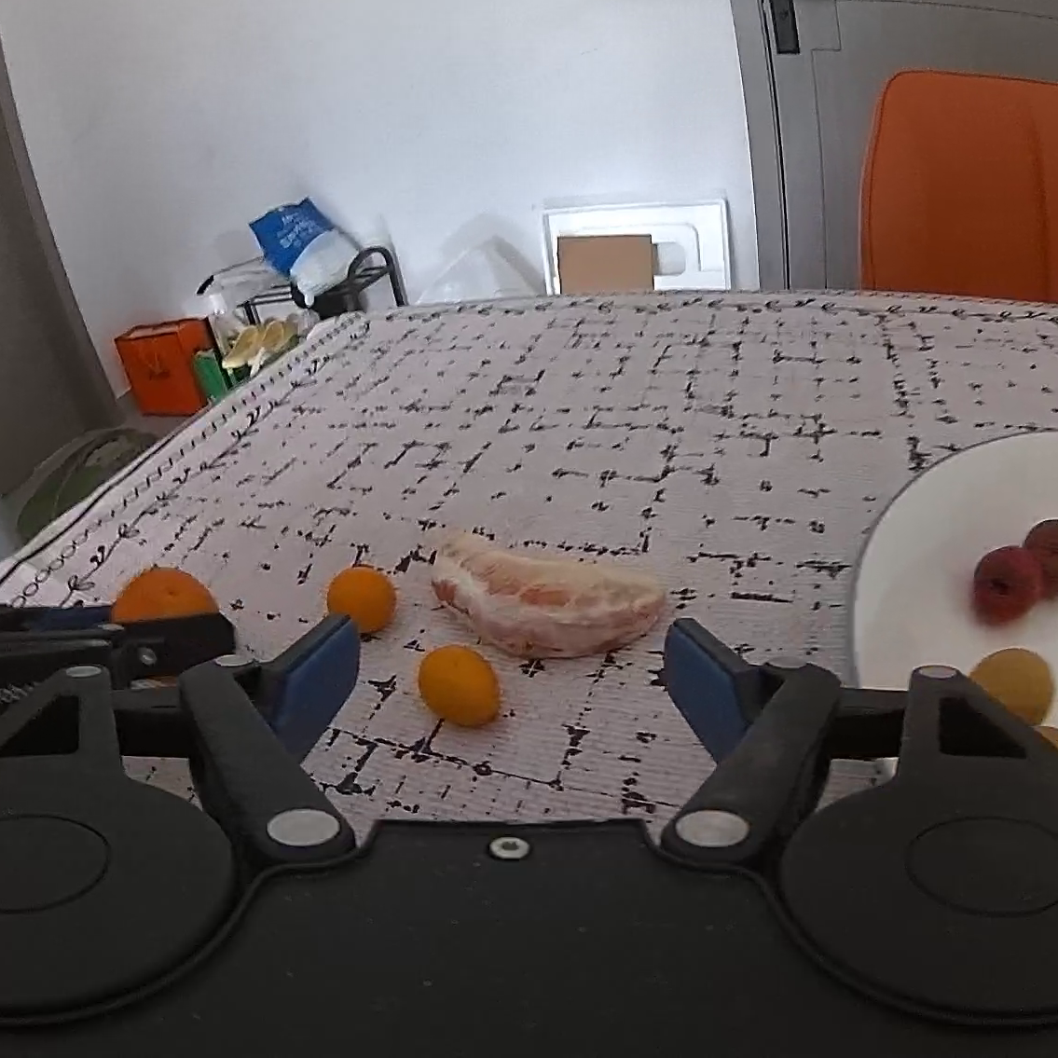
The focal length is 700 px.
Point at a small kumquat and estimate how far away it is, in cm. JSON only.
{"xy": [459, 685], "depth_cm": 19.5}
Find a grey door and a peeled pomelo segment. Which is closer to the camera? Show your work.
Grey door: at (918, 34), depth ≈ 110.6 cm
Peeled pomelo segment: at (547, 604), depth ≈ 21.4 cm
Compare the depths: 21.4 < 110.6
Closer: peeled pomelo segment
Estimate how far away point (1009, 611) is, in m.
0.168
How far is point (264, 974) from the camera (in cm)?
3.8
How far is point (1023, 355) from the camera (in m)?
0.305
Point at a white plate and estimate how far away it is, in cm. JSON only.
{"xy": [918, 536], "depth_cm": 18.5}
